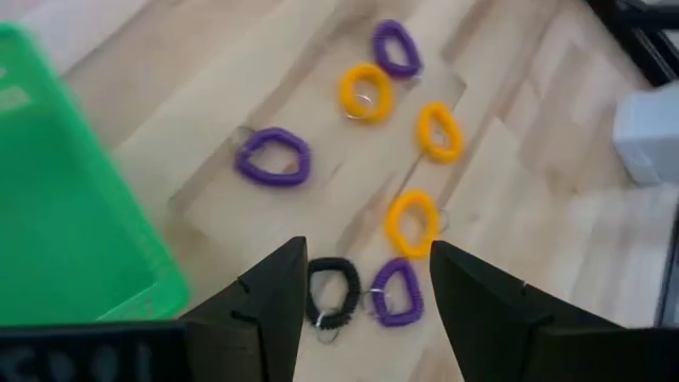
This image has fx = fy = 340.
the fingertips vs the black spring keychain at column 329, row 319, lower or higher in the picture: Higher
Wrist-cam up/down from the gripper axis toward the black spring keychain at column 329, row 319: Down
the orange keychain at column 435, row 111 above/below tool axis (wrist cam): Up 0.018 metres
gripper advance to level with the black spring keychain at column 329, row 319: 0.104 metres
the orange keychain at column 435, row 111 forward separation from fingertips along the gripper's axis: 0.231 metres
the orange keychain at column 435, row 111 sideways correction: Right 0.076 metres
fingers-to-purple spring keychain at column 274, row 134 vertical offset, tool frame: Up 0.011 metres
